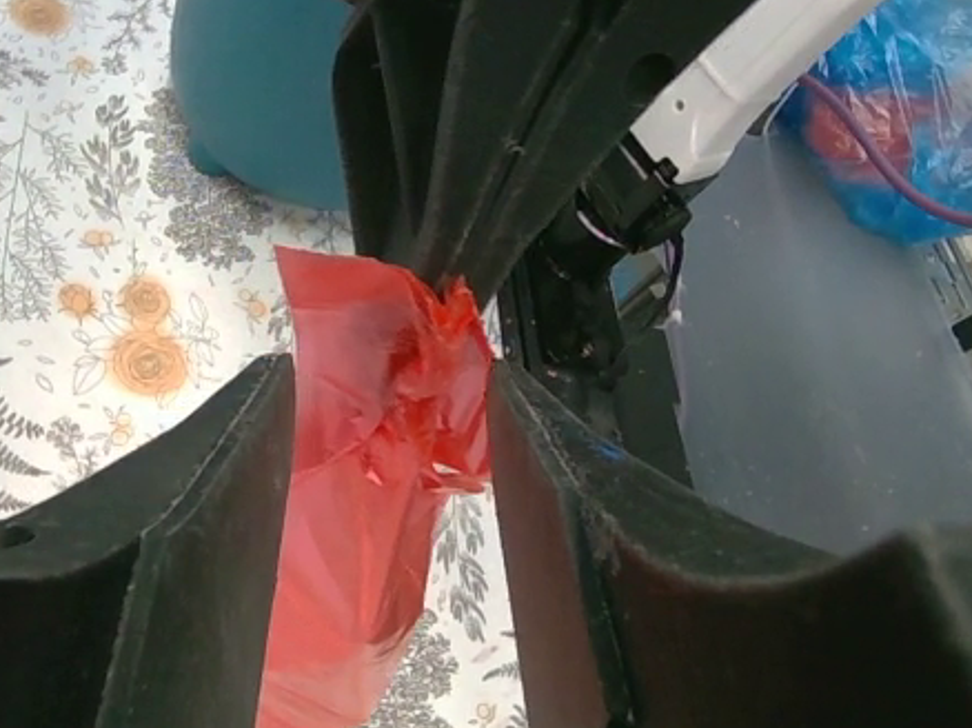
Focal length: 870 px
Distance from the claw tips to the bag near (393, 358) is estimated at 0.6 inches.
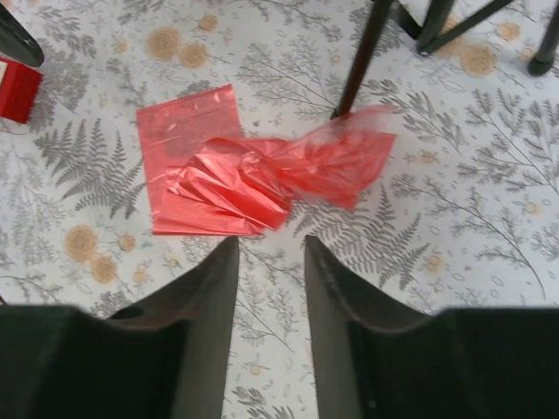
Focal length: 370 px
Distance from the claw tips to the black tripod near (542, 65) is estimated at 12.2 inches.
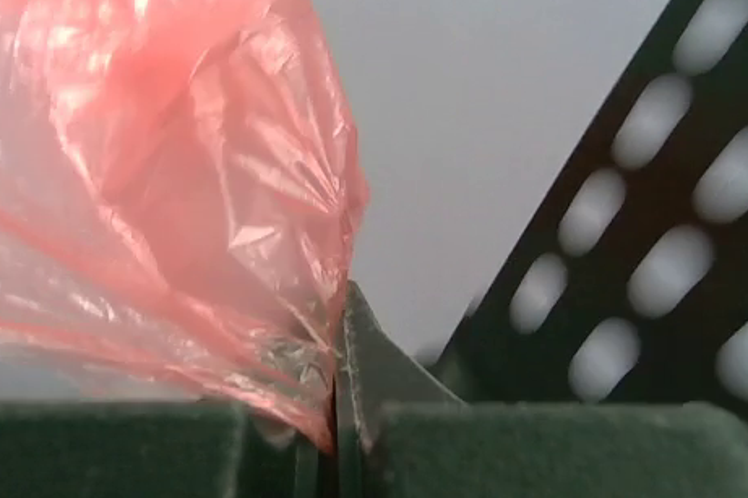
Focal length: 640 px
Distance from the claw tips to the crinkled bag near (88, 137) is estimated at 2.7 inches.
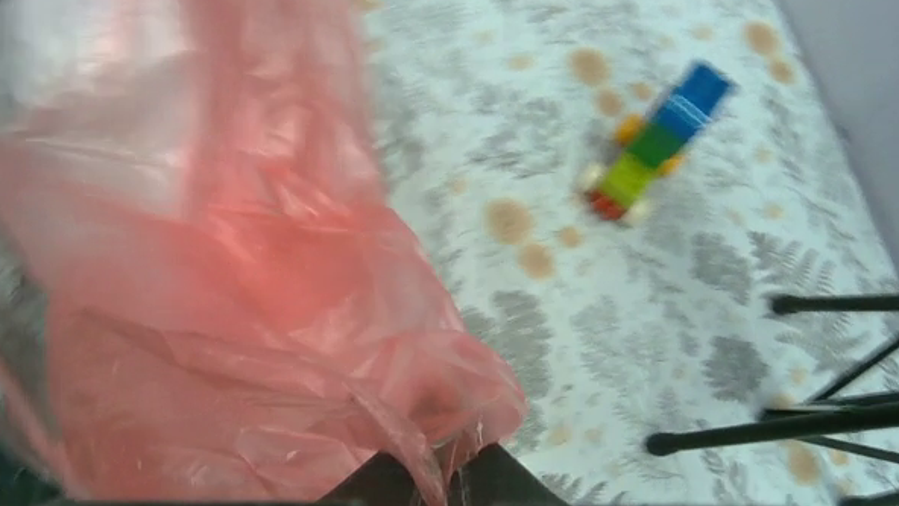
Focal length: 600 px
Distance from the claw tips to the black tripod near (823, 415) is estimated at 11.8 inches.
